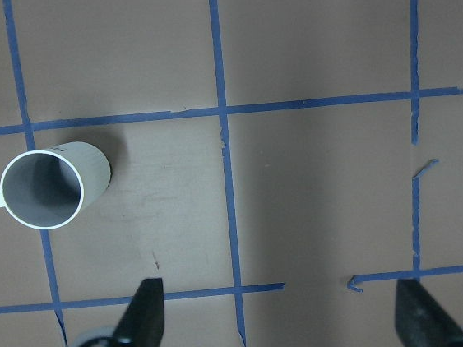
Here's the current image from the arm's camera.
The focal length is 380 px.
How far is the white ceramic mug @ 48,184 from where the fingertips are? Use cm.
around 39.1 cm
